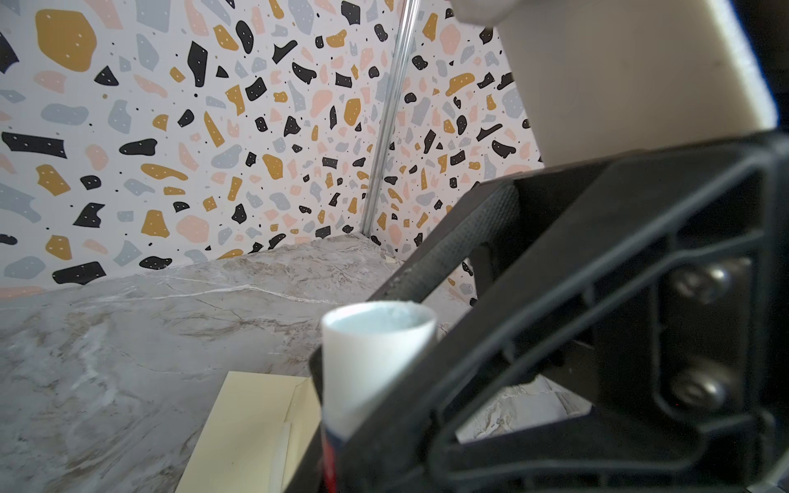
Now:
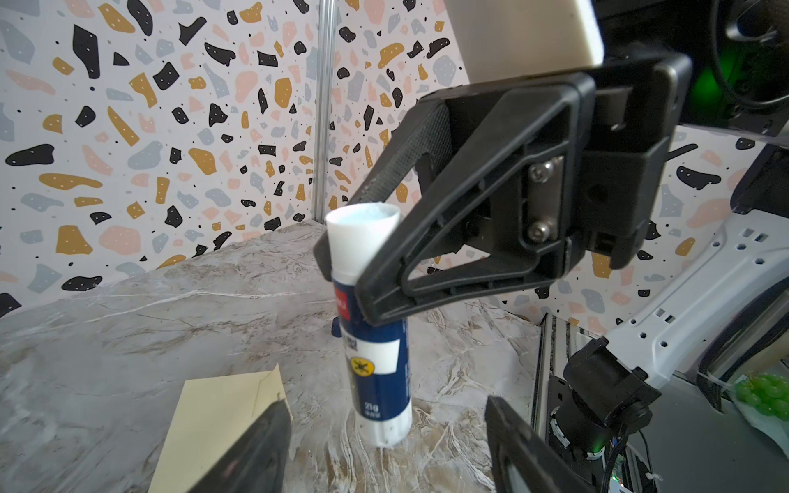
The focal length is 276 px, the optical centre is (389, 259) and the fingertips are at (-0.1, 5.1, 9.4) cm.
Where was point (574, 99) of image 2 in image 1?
[769, 162]
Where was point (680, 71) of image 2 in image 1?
out of view
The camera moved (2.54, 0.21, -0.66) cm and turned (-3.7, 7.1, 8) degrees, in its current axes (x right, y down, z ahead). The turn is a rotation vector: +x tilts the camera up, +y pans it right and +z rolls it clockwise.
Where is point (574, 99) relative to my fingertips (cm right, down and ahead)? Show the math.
Match in image 1: (769, 162)
Lens distortion: small
Without the rotation = (769, 162) rotated by (3.7, -7.1, -8) degrees = (677, 112)
Disparity in x = 677 - 574 = 103 px
Pixels from centre = 677 - 389 = 288 px
Depth = (focal length * move right - pixels from centre * move ahead) / disparity = (276 * 2.54 - 288 * (-0.66)) / 103 = (701.04 - (-190.08)) / 103 = 891.12 / 103 = 8.7 cm
Right of the camera: about 5.8 cm
Down from the camera: about -4.7 cm
Offset = (right, down, depth) - fingertips = (5.8, -4.7, 8.7) - (-0.1, 5.1, 9.4) = (5.9, -9.8, -0.7) cm
Between the fingers? no
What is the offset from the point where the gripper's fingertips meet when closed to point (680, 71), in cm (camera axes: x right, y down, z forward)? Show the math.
Match in image 1: out of view, so can't triangulate
Depth by eye: about 7.9 cm
Right of the camera: about 8.3 cm
Down from the camera: about -5.1 cm
Offset = (right, down, depth) - fingertips = (8.3, -5.1, 7.9) - (-0.1, 5.1, 9.4) = (8.4, -10.2, -1.5) cm
Between the fingers? no
